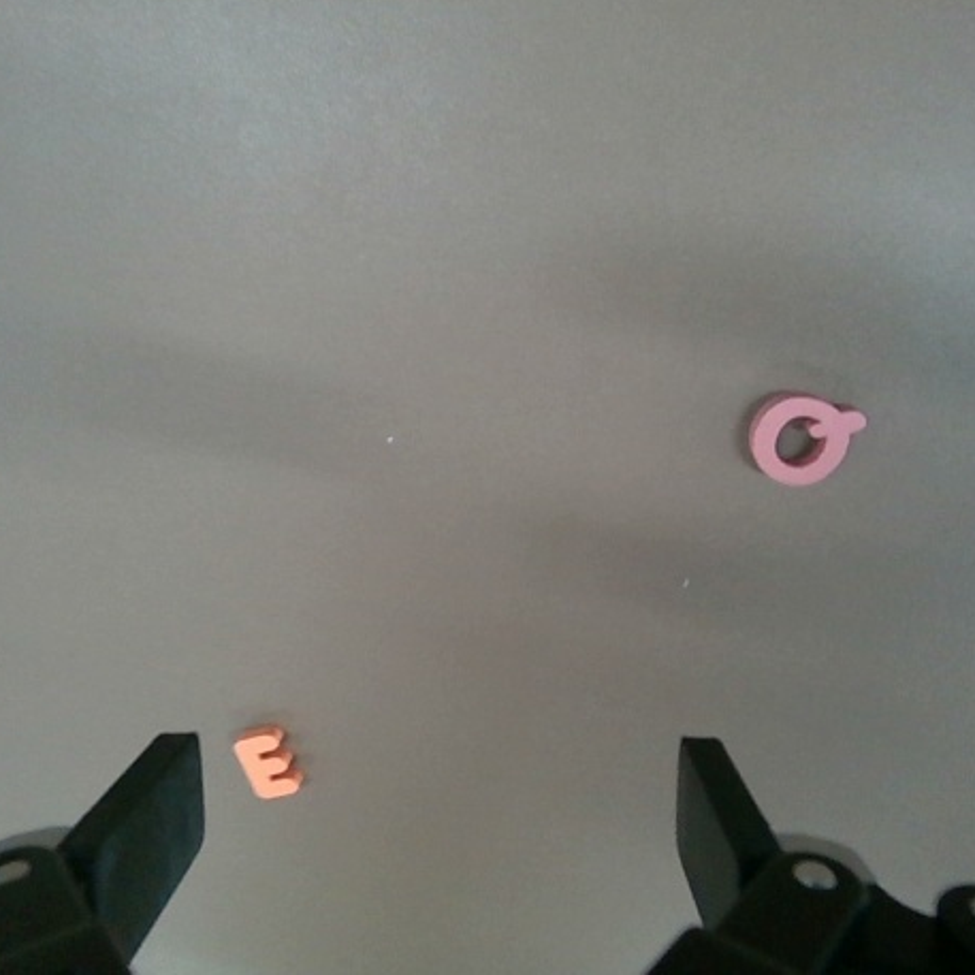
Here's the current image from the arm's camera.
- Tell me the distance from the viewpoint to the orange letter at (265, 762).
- around 36.1 cm
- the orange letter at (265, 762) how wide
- around 2.3 cm
